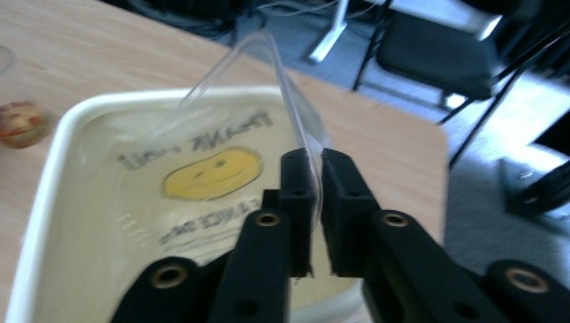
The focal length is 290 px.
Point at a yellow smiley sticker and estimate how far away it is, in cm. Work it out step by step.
Pixel: (213, 178)
Opposite edges: (166, 196), (260, 158)
Span in the image = sqrt((260 - 166)^2 + (196 - 158)^2) = 101 px
Physical span: about 9.3 cm
Depth = focal length * physical span / span in the image = 290 * 9.3 / 101 = 26.7 cm
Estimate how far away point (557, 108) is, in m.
1.582
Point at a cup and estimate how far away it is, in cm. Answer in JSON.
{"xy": [22, 117], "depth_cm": 32.0}
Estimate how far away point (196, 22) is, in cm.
163.2
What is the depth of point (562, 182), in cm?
104.1
